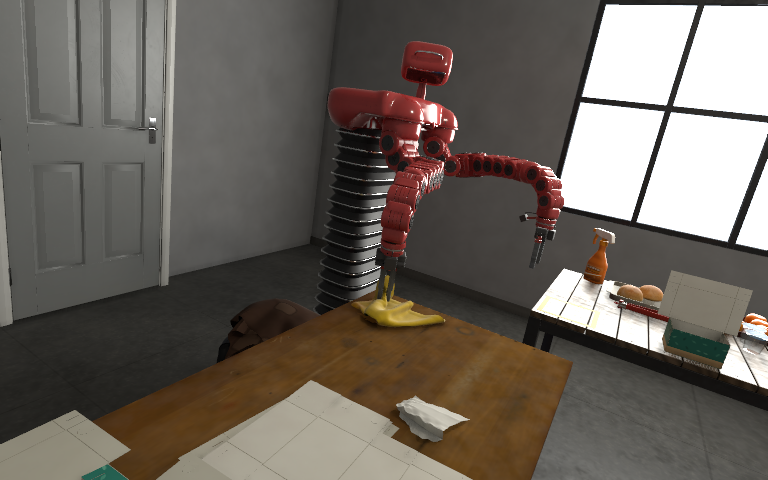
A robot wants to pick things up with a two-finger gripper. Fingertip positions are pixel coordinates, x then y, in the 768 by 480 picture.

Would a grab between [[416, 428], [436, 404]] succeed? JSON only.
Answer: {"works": true}

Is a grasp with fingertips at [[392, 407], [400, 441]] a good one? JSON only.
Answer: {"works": false, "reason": "slips"}

